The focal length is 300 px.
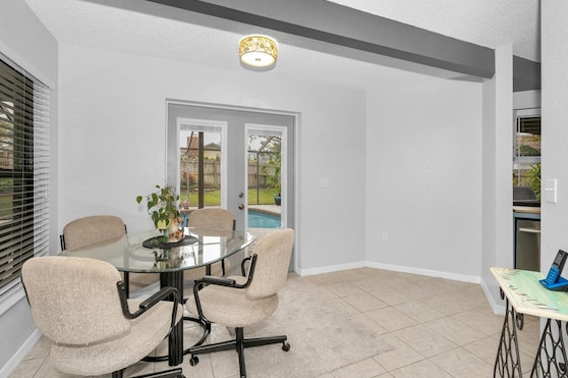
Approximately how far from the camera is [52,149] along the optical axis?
2.67 m

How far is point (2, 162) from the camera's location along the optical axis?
196cm

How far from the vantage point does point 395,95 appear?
4122 millimetres

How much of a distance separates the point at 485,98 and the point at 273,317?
3.24 metres

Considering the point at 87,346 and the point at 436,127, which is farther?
the point at 436,127

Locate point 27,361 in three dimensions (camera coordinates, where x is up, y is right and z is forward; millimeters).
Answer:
(-1207, -1797, 2060)

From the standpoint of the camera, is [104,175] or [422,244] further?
[422,244]

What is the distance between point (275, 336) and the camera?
225 cm

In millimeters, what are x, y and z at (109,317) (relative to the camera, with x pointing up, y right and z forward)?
(-575, -783, 1320)

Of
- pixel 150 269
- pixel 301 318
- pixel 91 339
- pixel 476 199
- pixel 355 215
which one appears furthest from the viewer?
pixel 355 215

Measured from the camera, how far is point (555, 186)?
1544 mm

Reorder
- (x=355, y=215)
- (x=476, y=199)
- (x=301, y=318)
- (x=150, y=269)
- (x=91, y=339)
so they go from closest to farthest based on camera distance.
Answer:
(x=91, y=339), (x=150, y=269), (x=301, y=318), (x=476, y=199), (x=355, y=215)

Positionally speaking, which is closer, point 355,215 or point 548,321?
point 548,321

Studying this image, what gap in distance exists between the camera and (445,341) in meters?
2.33

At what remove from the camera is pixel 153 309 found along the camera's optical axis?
177 cm

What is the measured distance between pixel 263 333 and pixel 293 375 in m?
0.56

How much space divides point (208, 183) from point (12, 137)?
1.87 m

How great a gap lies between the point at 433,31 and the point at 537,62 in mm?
1592

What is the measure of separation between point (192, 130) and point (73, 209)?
1.47m

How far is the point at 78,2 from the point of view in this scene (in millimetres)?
2176

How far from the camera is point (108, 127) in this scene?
2.97 meters

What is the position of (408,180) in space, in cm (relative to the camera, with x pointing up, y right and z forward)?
(11, 169, 407)

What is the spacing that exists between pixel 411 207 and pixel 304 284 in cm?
180
